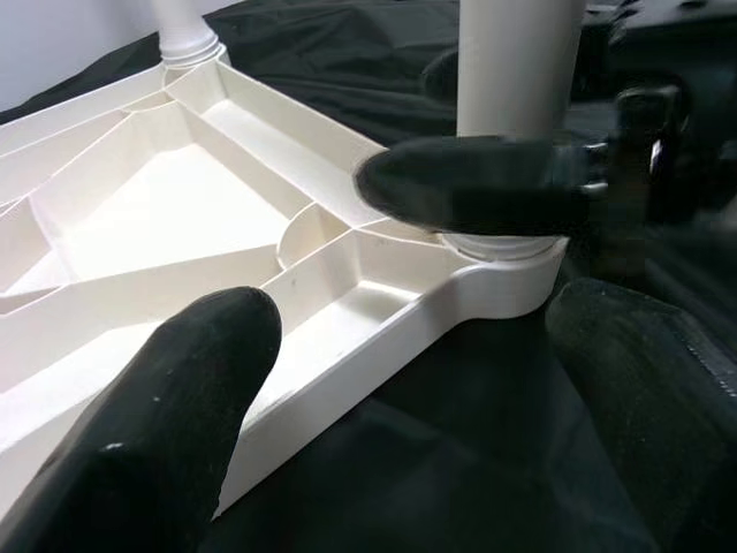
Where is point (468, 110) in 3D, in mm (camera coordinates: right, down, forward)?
(29, -49, 139)

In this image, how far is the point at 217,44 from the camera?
0.327 meters

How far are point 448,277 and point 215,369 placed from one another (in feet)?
0.334

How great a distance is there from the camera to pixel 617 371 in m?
0.073

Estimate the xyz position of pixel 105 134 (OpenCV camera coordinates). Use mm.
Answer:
(-147, -78, 257)

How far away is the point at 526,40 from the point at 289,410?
0.117 m

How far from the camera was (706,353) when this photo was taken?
63mm

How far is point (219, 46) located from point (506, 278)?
0.282 m

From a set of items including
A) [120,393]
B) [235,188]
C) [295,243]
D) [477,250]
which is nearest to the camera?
[120,393]

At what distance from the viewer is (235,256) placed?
0.181 metres

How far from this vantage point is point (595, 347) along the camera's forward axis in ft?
0.259

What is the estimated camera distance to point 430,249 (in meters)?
0.162

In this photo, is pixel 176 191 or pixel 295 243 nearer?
pixel 295 243

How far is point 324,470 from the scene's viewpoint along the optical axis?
0.148 m

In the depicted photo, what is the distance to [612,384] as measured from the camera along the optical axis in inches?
2.94

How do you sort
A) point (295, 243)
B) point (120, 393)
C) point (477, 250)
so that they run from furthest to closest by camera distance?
point (295, 243), point (477, 250), point (120, 393)

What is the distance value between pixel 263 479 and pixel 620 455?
0.358 ft

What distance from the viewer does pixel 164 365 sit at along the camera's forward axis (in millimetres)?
65

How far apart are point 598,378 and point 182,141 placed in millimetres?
280

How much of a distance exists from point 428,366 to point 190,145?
0.702 feet

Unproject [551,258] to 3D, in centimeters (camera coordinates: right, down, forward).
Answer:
(5.9, -0.6, 15.4)

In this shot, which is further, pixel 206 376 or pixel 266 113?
pixel 266 113

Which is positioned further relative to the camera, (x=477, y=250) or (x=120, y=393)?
(x=477, y=250)
